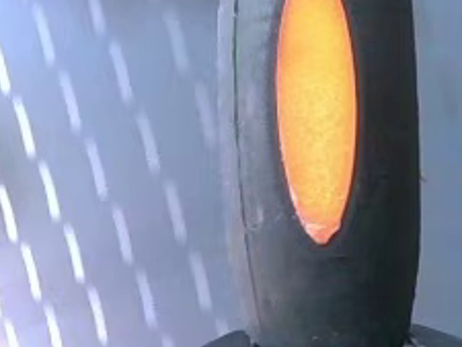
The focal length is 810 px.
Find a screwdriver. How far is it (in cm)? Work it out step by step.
Location: (315, 181)
Opposite edges: (242, 311), (410, 305)
Apparent size = √((410 - 242)² + (311 - 305)²) = 168 px
Real size ≈ 2.0 cm
Distance = focal length × real size / apparent size = 810 × 2.0 / 168 = 9.6 cm
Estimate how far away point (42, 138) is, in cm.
28.6
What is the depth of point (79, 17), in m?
0.263
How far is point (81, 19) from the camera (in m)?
0.263
